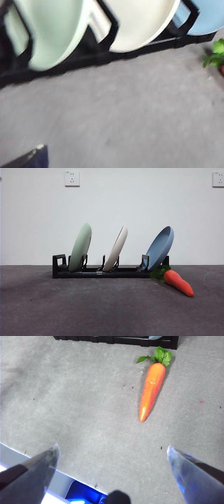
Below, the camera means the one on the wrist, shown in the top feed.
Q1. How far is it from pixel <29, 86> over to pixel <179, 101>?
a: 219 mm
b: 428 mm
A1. a

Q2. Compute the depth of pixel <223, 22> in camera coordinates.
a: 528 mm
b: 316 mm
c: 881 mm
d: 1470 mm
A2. a

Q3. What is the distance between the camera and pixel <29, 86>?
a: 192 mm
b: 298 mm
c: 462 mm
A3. c

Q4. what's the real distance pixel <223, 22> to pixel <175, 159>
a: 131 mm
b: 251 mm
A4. b

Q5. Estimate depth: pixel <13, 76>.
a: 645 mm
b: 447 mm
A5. b

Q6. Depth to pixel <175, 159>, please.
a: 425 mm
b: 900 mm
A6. a

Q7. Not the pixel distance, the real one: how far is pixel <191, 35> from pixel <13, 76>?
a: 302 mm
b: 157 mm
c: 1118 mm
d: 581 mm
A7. a

